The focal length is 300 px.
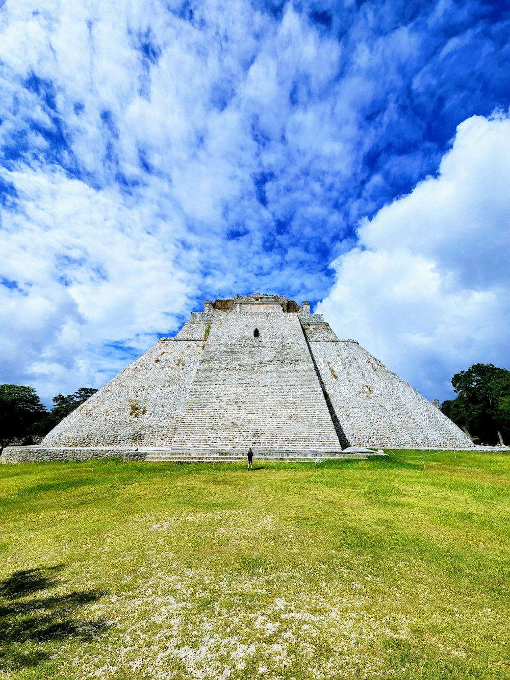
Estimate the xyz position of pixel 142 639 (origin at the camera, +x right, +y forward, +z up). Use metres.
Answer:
(-1.26, 3.29, -3.34)

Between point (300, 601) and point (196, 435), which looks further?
point (196, 435)

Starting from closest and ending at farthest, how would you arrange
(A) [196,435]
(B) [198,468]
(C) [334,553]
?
1. (C) [334,553]
2. (B) [198,468]
3. (A) [196,435]

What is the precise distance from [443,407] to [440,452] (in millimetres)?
41172

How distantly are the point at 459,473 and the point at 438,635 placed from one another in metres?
11.7

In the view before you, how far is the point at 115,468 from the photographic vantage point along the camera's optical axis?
46.3 feet

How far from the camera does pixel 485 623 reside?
3512 millimetres

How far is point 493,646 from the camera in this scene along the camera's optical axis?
3.16 metres

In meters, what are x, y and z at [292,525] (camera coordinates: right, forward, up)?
(0.84, 6.52, -4.10)

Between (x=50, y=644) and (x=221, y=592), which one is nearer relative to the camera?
(x=50, y=644)

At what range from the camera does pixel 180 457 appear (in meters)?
15.3

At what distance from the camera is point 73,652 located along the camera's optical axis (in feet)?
10.3

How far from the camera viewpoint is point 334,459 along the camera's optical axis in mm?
14945

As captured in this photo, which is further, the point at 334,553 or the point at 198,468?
the point at 198,468

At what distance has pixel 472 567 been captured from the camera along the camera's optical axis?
15.5 ft

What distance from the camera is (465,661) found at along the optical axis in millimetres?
2955

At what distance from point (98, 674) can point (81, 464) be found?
50.1 ft

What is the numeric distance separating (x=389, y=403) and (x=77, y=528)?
21.0 meters

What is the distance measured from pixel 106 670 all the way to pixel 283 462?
12.4m

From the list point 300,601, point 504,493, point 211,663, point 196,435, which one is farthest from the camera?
point 196,435

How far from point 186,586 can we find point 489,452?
2228cm

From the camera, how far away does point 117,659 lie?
3.00 meters

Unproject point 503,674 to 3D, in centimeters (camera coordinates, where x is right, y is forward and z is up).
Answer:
(240, 285, -323)
